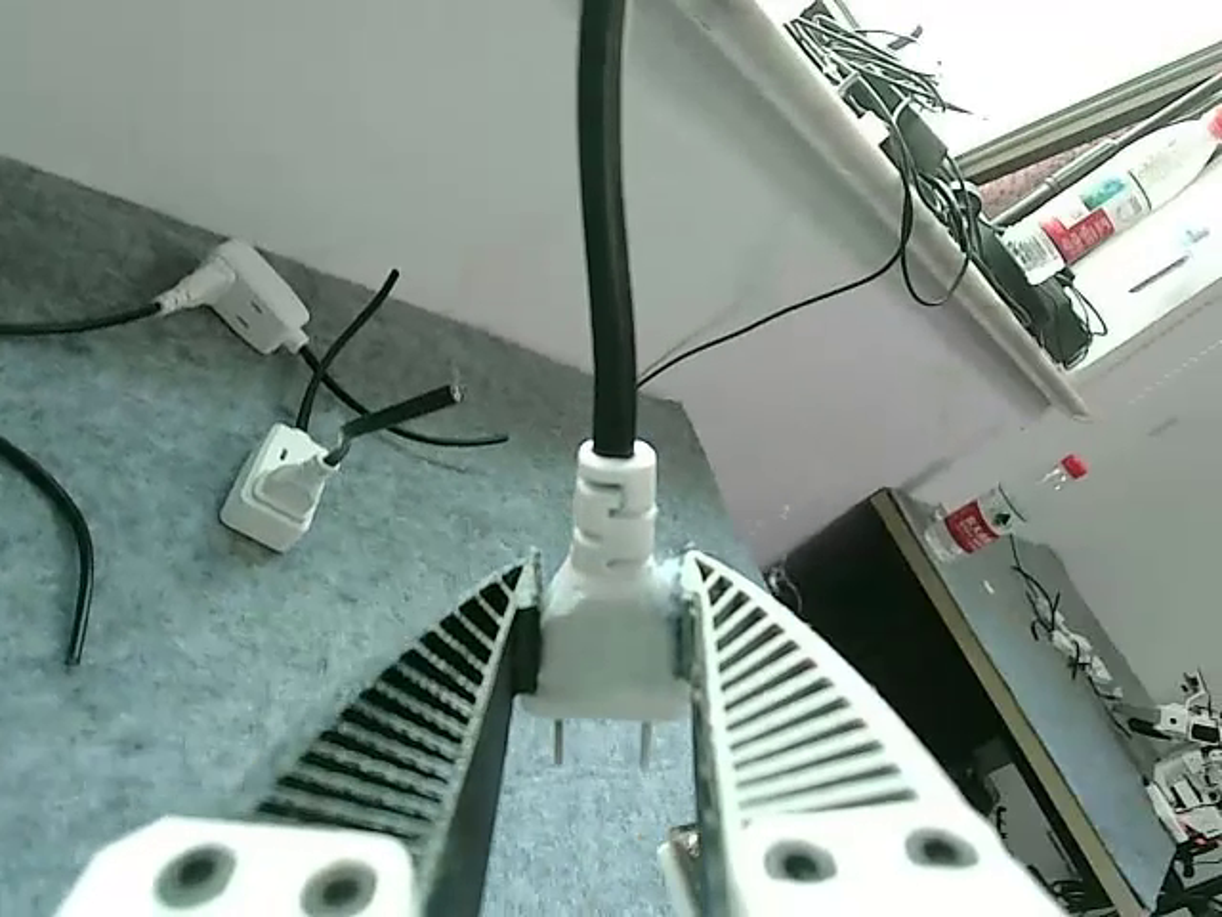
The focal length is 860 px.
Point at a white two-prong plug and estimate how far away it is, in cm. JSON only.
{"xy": [273, 497], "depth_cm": 33.7}
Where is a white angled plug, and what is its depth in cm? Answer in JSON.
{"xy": [235, 281], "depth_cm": 39.7}
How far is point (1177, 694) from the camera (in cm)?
139.7
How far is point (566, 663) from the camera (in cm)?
12.4
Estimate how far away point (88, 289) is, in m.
0.370
